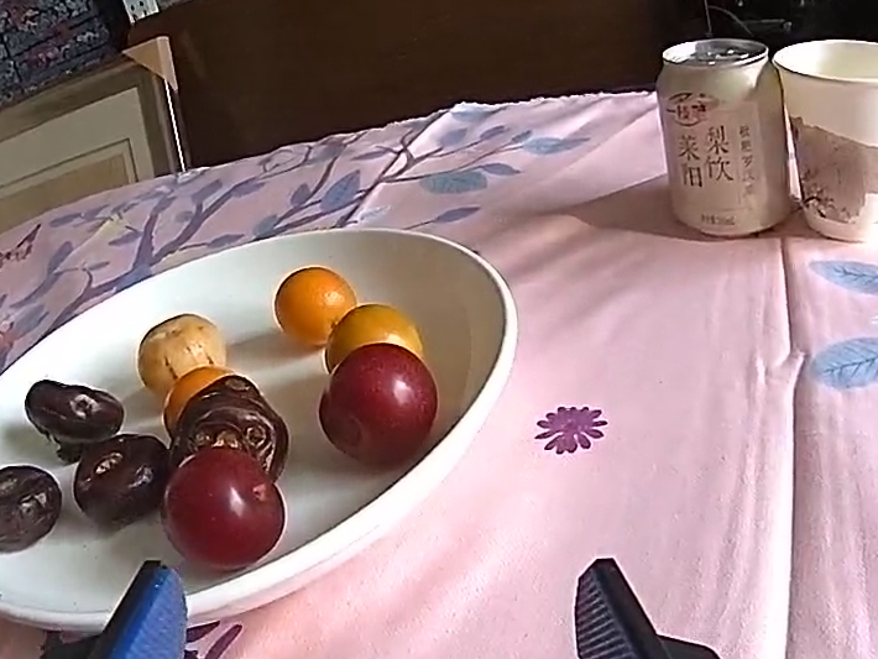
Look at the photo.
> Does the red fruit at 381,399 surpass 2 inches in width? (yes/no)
No.
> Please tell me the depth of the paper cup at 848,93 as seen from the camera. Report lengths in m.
0.264 meters.
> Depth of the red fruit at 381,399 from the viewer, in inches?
9.9 inches.
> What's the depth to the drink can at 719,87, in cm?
30.7 centimeters.
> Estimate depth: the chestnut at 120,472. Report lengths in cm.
27.4 centimeters.
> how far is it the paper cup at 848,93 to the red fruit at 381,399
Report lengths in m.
0.236 meters.
